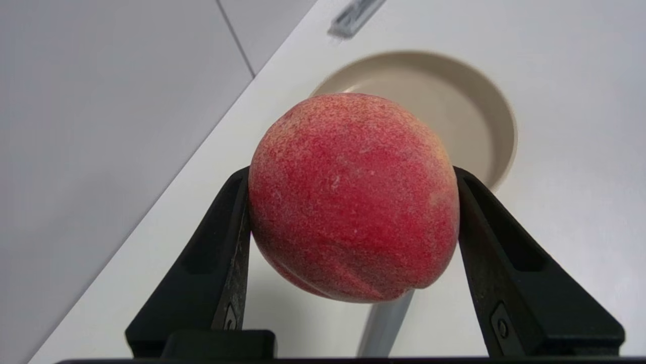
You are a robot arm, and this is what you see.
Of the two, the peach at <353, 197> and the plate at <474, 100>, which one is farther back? the plate
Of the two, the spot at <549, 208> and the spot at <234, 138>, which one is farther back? the spot at <234, 138>
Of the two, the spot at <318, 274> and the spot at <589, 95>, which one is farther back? the spot at <589, 95>
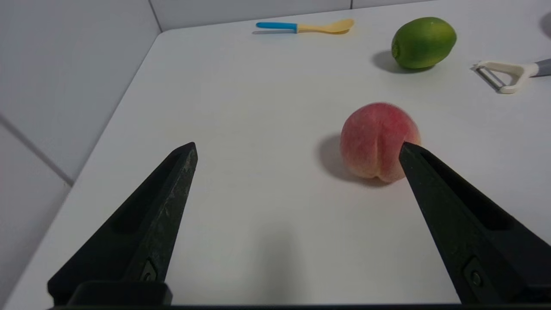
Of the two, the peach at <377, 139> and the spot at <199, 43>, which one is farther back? the spot at <199, 43>
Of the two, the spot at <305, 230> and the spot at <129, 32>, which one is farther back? the spot at <129, 32>
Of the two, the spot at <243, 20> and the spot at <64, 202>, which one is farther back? the spot at <243, 20>
